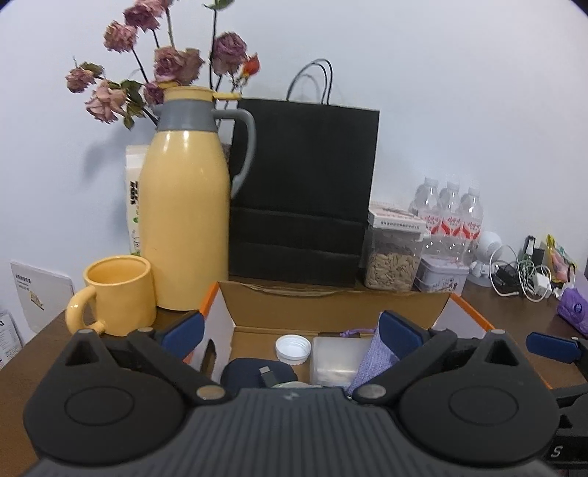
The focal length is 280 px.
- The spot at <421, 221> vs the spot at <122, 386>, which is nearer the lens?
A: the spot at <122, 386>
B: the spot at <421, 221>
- A
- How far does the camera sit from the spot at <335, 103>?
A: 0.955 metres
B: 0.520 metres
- B
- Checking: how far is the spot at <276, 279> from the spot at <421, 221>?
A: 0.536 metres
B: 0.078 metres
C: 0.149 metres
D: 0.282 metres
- D
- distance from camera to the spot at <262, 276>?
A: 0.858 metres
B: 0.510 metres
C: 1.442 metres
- B
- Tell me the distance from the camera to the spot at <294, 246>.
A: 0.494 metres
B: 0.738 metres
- A
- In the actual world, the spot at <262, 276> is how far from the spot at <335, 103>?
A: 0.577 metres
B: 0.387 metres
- B
